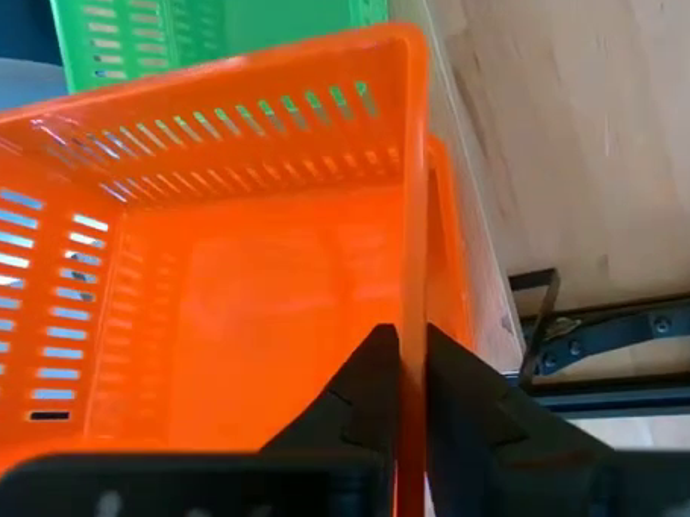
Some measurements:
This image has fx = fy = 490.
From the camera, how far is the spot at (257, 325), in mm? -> About 203mm from the camera.
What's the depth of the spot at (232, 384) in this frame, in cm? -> That's 20.1cm.
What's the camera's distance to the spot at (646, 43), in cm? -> That's 27.9cm.
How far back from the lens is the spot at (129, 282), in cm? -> The spot at (129, 282) sits about 22.9cm away.
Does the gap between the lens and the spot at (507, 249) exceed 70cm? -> No
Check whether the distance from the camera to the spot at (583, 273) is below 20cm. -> No
